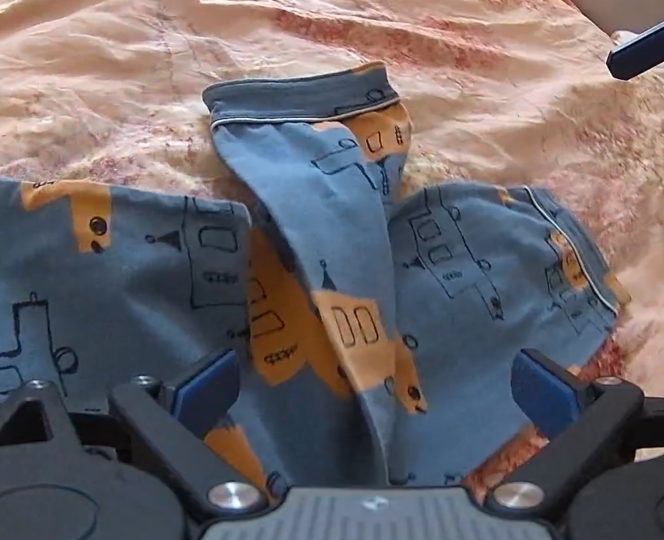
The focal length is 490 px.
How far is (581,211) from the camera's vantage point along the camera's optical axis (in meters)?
0.379

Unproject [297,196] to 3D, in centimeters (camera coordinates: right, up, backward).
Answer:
(-1.7, 3.4, -22.8)

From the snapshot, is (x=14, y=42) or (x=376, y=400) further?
(x=14, y=42)

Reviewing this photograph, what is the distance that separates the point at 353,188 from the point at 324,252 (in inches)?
2.00

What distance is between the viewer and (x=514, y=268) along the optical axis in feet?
0.998

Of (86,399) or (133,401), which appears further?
(86,399)

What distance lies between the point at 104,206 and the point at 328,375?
0.118m

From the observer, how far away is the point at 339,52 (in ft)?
1.187

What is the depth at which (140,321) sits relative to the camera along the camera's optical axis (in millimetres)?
178

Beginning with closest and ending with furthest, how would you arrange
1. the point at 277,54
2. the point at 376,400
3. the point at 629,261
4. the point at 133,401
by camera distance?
the point at 133,401
the point at 376,400
the point at 277,54
the point at 629,261

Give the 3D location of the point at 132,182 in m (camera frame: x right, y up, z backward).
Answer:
(-0.101, 0.042, -0.226)

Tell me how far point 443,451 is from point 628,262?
0.280m

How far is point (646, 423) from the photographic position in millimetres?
76

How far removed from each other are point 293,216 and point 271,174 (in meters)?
0.034

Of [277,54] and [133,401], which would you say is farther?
[277,54]

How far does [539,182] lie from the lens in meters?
0.385

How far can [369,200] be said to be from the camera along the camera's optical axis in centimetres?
24.8

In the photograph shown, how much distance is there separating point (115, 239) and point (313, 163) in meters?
0.122

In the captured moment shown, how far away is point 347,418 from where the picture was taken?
20.5cm

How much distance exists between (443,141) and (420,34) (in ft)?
0.461

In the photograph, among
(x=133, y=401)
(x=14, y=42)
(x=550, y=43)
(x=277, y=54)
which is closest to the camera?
(x=133, y=401)

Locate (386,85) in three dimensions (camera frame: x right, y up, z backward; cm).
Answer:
(3.5, 12.4, -30.9)

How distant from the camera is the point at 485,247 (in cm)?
30.2
